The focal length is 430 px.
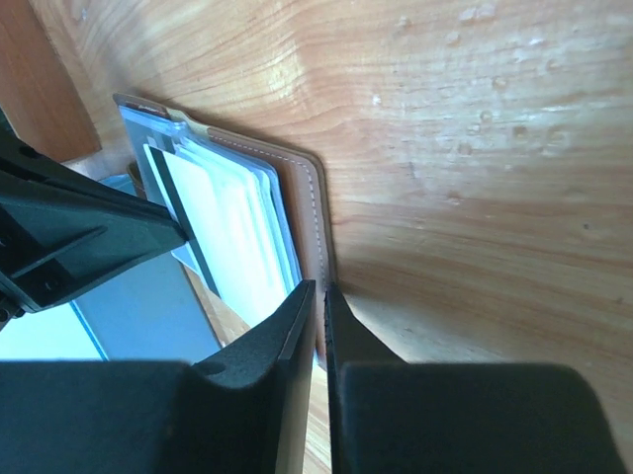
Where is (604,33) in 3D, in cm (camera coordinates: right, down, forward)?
(4.1, -2.9, 5.8)

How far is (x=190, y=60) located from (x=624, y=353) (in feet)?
0.528

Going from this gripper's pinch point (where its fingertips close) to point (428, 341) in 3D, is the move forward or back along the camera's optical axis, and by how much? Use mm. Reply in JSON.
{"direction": "back", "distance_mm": 26}

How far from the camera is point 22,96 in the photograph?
1.041 feet

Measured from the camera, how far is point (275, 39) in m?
0.116

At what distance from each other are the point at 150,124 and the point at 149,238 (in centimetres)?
5.4

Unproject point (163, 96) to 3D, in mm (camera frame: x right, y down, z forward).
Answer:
(-70, -65, 198)

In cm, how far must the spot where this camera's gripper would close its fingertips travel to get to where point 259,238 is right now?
2.8

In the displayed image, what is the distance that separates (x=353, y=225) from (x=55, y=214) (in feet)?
0.490

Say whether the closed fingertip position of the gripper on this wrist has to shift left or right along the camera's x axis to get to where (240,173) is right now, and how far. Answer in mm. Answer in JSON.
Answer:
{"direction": "left", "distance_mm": 26}

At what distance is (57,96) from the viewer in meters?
0.329

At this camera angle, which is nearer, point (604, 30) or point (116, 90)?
point (604, 30)

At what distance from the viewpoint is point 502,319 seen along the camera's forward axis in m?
0.097

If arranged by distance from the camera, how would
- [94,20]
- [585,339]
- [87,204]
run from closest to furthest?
[585,339]
[87,204]
[94,20]

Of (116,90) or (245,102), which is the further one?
(116,90)

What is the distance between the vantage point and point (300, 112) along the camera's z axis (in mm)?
123

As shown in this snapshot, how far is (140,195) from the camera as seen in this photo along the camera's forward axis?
0.294 metres

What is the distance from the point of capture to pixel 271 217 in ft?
0.469

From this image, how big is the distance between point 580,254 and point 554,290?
0.011 m

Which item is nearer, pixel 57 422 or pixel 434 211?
pixel 57 422

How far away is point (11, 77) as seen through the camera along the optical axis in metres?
0.312

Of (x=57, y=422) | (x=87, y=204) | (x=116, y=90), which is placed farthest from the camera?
(x=116, y=90)

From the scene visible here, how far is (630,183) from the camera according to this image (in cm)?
6.4

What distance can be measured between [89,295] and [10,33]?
7.90 inches

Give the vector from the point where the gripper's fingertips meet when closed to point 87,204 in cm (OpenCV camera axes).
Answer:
(-10.5, -3.3, 4.8)

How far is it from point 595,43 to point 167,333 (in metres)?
0.311

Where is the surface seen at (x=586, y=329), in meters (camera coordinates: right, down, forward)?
(0.053, 0.018, 0.081)
